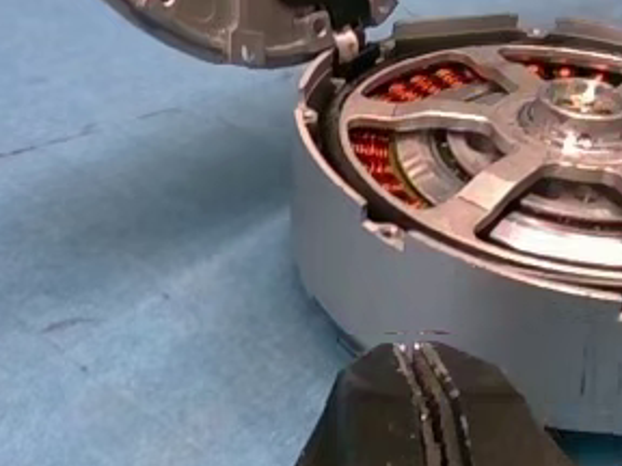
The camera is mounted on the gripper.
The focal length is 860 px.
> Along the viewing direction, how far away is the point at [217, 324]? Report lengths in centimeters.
14.3 centimeters.
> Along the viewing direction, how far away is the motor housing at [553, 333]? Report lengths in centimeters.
11.0 centimeters.
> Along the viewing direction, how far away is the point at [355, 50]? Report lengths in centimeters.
16.1 centimeters.
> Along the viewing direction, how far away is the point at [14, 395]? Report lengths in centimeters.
12.7 centimeters.
